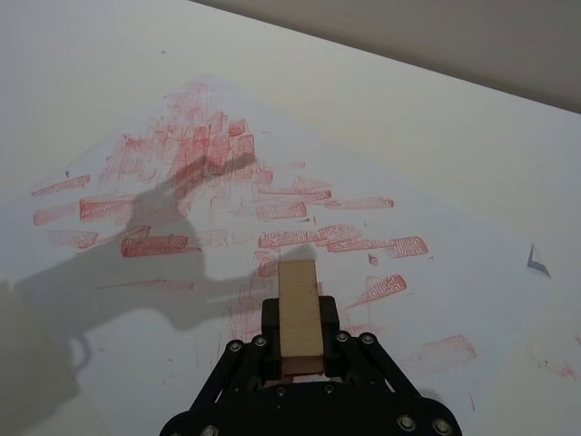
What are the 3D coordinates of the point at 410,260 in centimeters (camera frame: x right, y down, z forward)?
(6.6, 2.3, 19.3)

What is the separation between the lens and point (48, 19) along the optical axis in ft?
1.324

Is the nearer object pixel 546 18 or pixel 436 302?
pixel 436 302

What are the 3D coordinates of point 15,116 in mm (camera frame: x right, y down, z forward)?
(-244, -90, 315)

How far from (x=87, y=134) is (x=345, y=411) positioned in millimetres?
286

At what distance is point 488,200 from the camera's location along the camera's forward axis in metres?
0.208

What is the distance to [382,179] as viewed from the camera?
0.736 ft

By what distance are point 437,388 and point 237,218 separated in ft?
0.456

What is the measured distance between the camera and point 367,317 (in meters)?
0.178

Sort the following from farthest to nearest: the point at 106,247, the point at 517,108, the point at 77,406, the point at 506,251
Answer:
the point at 517,108 > the point at 106,247 > the point at 506,251 > the point at 77,406

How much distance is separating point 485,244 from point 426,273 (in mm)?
37

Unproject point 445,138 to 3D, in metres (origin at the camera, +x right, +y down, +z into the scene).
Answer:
(0.104, -0.053, 0.238)

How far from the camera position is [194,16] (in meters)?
0.377

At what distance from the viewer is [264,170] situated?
0.240 metres

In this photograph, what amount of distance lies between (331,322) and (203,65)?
0.864 feet

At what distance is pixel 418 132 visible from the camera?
244 millimetres

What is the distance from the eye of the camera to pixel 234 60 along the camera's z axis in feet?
1.043

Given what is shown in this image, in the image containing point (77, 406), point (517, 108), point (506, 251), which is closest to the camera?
point (77, 406)

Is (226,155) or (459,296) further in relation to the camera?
(226,155)

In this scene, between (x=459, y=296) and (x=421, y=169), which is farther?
(x=421, y=169)

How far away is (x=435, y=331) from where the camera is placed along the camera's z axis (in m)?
0.171

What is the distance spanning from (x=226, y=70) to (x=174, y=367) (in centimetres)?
24.5

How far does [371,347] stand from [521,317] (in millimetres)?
84
